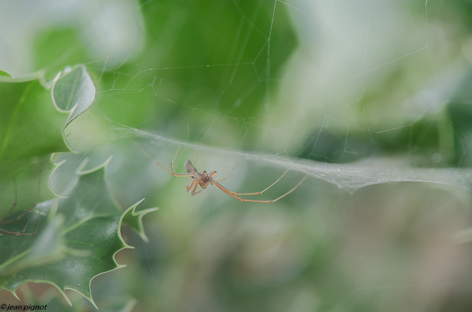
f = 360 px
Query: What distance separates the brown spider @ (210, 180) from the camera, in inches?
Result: 2.0in.
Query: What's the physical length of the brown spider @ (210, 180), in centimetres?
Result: 2.2cm.
